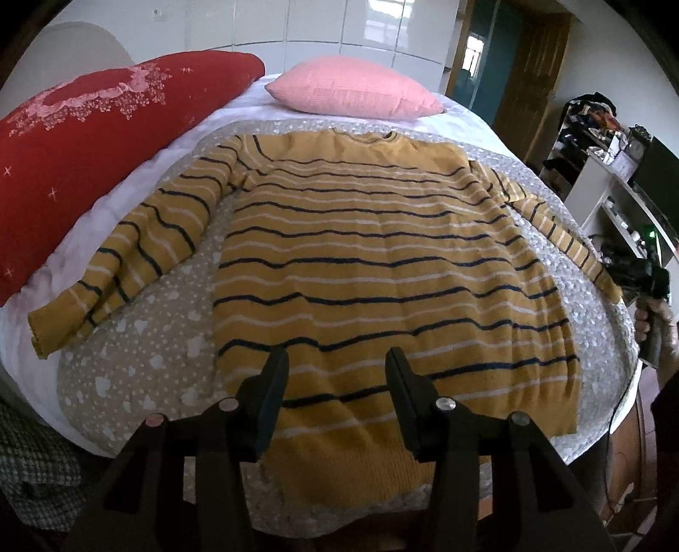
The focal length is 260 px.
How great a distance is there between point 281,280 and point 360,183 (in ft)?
0.625

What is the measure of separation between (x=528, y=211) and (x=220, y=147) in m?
0.520

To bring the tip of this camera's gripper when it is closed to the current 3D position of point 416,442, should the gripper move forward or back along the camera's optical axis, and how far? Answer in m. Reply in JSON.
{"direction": "back", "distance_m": 0.065}

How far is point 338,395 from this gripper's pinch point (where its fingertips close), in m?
0.043

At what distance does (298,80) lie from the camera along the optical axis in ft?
1.429

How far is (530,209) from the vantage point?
35.8cm

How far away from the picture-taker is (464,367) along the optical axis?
168 millimetres

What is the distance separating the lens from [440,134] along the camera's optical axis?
571 millimetres

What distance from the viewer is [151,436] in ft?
0.177

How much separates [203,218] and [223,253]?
0.054 metres

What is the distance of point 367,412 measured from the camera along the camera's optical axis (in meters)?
0.149

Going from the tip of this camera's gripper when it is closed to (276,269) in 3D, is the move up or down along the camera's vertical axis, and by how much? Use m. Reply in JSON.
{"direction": "up", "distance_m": 0.048}

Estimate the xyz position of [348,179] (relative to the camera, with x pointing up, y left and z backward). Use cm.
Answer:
(14.1, -1.4, -32.7)

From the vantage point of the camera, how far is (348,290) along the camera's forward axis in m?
0.216

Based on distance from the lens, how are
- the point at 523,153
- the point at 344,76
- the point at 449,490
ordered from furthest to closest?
the point at 523,153 → the point at 344,76 → the point at 449,490

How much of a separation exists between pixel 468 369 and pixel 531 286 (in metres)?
0.160

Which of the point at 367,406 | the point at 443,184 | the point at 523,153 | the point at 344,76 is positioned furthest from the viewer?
the point at 523,153

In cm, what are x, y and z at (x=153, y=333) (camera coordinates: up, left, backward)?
(-3.8, 14.8, -17.0)

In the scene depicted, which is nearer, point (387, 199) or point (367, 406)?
point (367, 406)

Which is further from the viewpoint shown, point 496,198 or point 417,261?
point 496,198

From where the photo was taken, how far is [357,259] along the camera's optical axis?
0.780 ft

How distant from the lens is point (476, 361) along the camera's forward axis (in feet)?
0.551

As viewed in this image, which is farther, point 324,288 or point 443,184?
point 443,184

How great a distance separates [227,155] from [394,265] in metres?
0.276

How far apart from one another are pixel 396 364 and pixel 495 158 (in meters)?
0.681

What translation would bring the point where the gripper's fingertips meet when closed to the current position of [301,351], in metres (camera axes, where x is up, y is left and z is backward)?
(-0.008, 0.024, -0.035)

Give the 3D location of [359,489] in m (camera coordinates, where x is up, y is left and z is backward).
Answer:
(-0.120, -0.013, -0.119)
